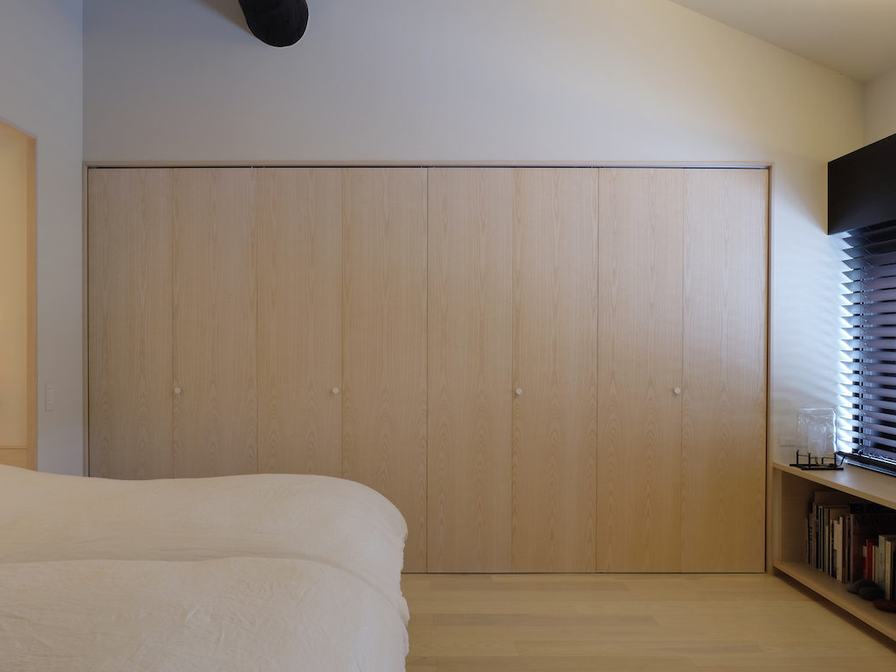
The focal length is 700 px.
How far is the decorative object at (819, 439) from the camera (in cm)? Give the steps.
Edges: (816, 408), (816, 470)
Physical size: about 29.3 cm
Size in the image = 470 - 408 = 62 px
Depth = focal length * physical size / size in the image = 700 * 29.3 / 62 = 330.8 cm
